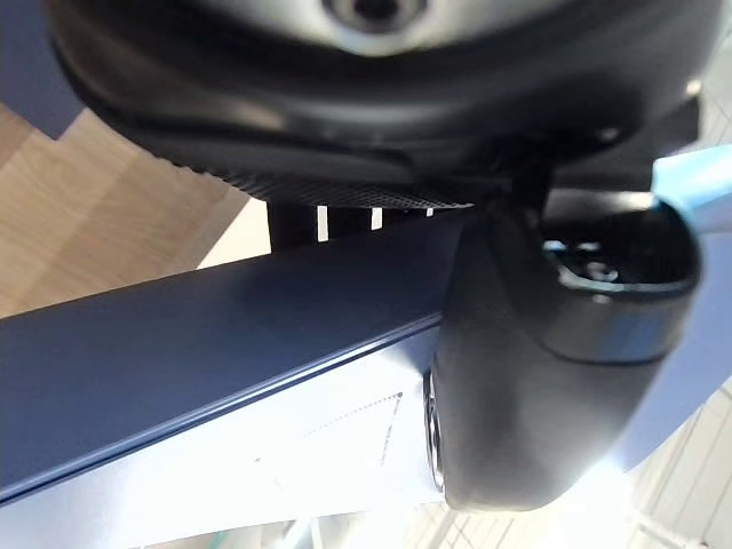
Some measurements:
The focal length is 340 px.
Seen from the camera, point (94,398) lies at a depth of 2.9 inches.
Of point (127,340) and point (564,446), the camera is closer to point (564,446).
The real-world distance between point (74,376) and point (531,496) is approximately 4.2 inches.
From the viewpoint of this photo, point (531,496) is 2.9 inches away.
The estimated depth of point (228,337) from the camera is 3.2 inches.
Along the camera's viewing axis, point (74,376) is 3.1 inches out.
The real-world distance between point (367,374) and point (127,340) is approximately 2.3 inches.
